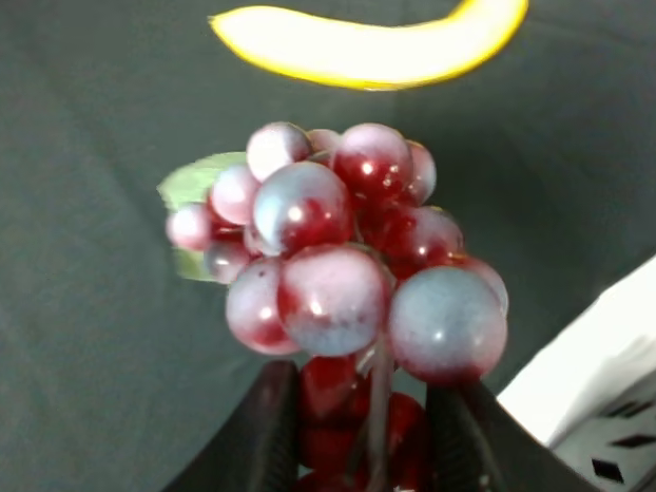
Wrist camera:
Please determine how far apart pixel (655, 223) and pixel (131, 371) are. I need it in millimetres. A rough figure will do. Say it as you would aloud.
Three hundred fifty-five millimetres.

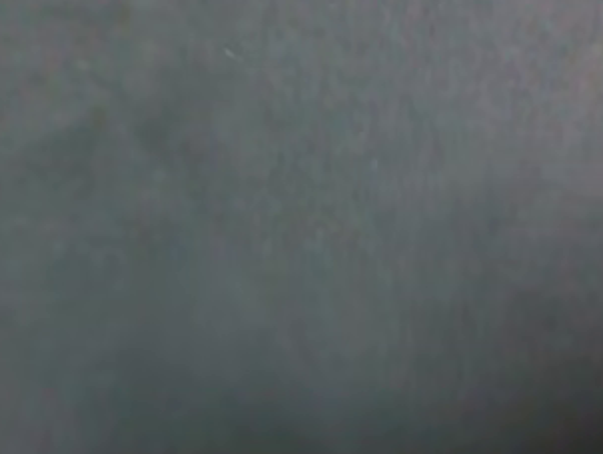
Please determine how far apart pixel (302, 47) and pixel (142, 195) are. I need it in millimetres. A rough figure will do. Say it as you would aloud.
Fifty-one millimetres.

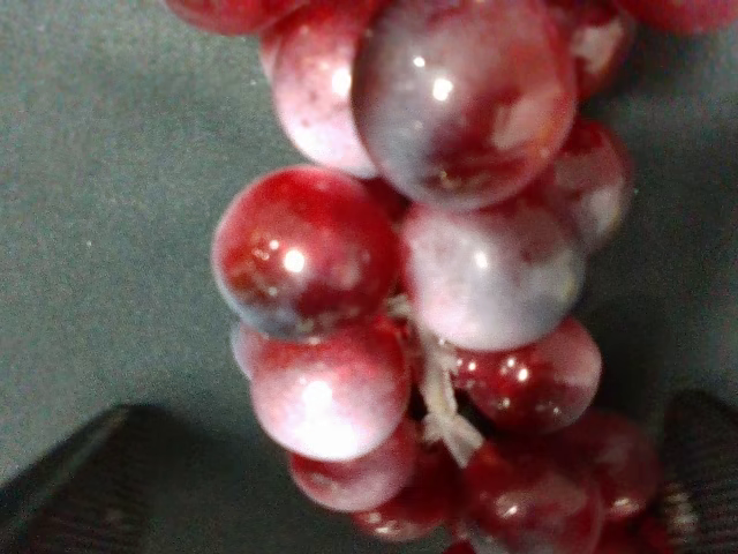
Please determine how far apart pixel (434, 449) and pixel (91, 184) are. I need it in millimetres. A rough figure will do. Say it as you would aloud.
Sixty-nine millimetres.

